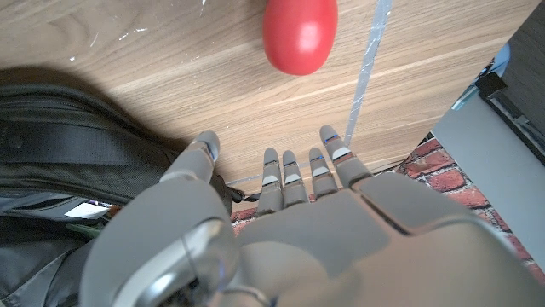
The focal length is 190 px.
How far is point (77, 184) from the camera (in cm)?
21.0
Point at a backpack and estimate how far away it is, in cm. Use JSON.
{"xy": [77, 153], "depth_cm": 21.2}
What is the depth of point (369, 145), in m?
0.490
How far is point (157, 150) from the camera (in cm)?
28.8
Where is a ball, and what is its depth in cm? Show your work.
Pixel: (298, 35)
Endpoints: (262, 37), (334, 37)
Apparent size = 334 - 262 = 72 px
True size ≈ 6.6 cm
Distance from the camera = focal length × true size / apparent size = 190 × 6.6 / 72 = 17.4 cm
